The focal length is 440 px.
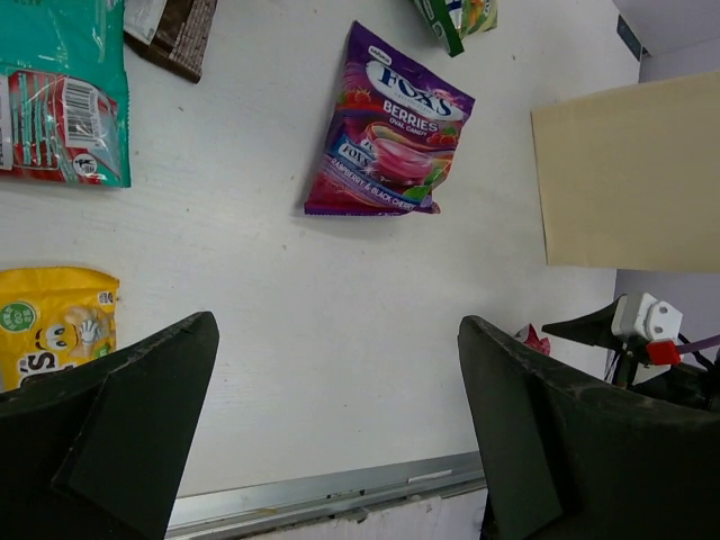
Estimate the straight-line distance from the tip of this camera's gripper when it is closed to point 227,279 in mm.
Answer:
194

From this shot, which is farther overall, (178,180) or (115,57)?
(178,180)

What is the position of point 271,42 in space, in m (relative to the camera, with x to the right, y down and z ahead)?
(-0.061, -0.177, 0.334)

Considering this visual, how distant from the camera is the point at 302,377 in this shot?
36.8 cm

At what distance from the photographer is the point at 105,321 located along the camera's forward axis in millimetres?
260

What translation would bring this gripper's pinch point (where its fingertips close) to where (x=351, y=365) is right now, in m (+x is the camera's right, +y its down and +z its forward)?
(0.005, 0.066, 0.252)

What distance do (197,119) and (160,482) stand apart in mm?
257

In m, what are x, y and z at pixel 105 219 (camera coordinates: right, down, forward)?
(-0.152, -0.034, 0.271)

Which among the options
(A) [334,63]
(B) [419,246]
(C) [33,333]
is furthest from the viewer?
(B) [419,246]

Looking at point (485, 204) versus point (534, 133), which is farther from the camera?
point (534, 133)

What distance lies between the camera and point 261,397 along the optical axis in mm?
346

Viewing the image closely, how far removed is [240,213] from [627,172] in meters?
0.438

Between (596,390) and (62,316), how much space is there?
0.264 meters

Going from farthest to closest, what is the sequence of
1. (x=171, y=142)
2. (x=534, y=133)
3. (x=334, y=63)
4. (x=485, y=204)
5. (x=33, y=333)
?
(x=534, y=133) > (x=485, y=204) > (x=334, y=63) > (x=171, y=142) > (x=33, y=333)

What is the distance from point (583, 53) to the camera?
0.651m

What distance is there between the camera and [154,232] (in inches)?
11.40

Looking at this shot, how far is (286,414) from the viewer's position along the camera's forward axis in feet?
1.182

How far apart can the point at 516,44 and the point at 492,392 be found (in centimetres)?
55.5

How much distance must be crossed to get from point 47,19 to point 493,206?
445mm

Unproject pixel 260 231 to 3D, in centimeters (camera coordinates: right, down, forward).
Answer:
(-6.9, -3.3, 33.7)

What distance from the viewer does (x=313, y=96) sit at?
0.361m

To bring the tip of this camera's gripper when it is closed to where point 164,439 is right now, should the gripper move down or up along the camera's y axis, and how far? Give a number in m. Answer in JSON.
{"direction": "down", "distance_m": 0.025}

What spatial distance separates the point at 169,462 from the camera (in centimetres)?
11.3

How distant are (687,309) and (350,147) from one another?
2.300 ft

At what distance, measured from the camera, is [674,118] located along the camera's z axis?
450 millimetres

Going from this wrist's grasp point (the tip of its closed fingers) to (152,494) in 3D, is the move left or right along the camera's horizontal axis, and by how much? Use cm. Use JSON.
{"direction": "left", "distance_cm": 4.2}

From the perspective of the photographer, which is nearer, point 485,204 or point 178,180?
point 178,180
